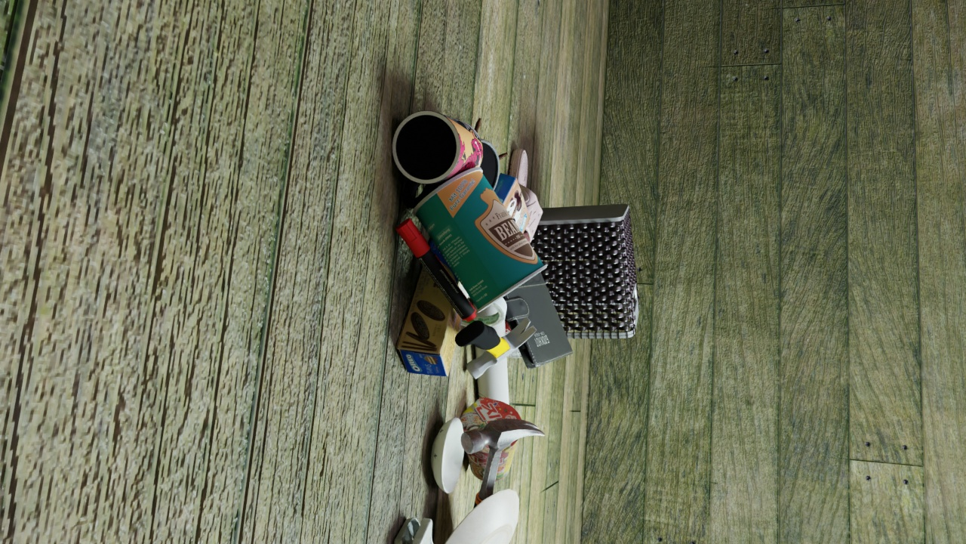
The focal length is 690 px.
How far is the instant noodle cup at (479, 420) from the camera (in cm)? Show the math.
Opposite edges: (481, 397), (481, 479)
Real size parallel to the image plane: about 13.3 cm
Size in the image = 479 - 397 = 82 px
Depth = focal length * real size / size in the image = 690 * 13.3 / 82 = 111.9 cm
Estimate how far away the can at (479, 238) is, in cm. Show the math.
Opposite edges: (441, 184), (513, 290)
Real size parallel to the image plane: about 15.4 cm
Size in the image = sqrt((513 - 441)^2 + (290 - 184)^2) = 128 px
Depth = focal length * real size / size in the image = 690 * 15.4 / 128 = 83.0 cm
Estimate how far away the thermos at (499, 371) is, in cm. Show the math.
Opposite edges: (492, 302), (496, 400)
Real size parallel to the image plane: about 16.4 cm
Size in the image = sqrt((496 - 492)^2 + (400 - 302)^2) = 98 px
Depth = focal length * real size / size in the image = 690 * 16.4 / 98 = 115.5 cm
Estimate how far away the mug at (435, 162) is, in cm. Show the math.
Opposite edges: (413, 113), (412, 207)
Real size parallel to the image plane: about 11.2 cm
Size in the image = sqrt((413 - 412)^2 + (207 - 113)^2) = 94 px
Depth = focal length * real size / size in the image = 690 * 11.2 / 94 = 82.2 cm
